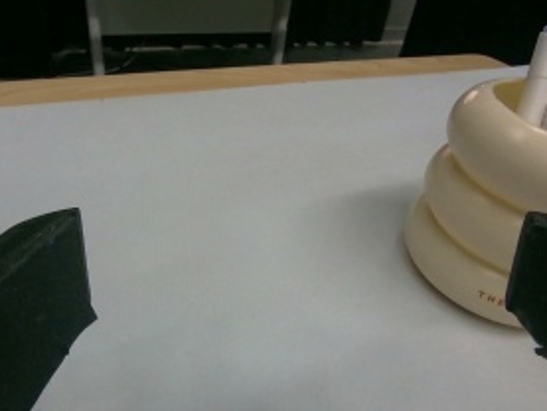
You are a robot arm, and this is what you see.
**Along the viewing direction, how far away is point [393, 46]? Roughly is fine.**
~2.72 metres.

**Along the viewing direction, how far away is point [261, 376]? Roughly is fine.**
~0.18 metres.

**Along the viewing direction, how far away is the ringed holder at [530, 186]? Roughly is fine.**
~0.18 metres.

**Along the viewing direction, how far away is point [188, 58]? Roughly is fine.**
~2.09 metres.

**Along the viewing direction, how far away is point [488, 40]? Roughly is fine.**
~1.22 metres.

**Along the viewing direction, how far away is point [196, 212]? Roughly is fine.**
~0.26 metres.

